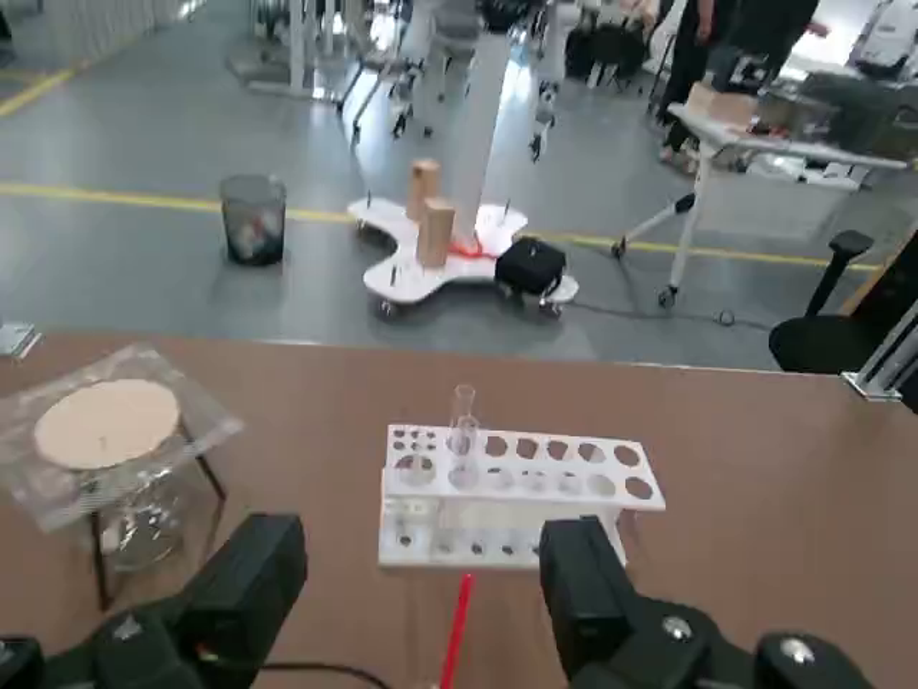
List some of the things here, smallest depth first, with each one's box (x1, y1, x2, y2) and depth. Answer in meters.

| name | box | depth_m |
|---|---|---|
| clear plastic bag | [0, 344, 242, 531] | 0.316 |
| red stick | [439, 574, 473, 689] | 0.332 |
| round wooden disc | [34, 379, 179, 469] | 0.365 |
| clear glass test tube | [450, 383, 476, 428] | 0.424 |
| white test tube rack | [379, 425, 666, 570] | 0.431 |
| black office chair | [769, 231, 888, 375] | 1.511 |
| wooden block | [416, 197, 456, 268] | 2.003 |
| mesh trash can | [219, 175, 287, 266] | 2.042 |
| wooden block | [686, 82, 757, 131] | 2.212 |
| wooden block | [406, 159, 440, 222] | 2.265 |
| white desk | [612, 105, 907, 309] | 2.372 |
| black office chair | [591, 22, 647, 93] | 6.013 |

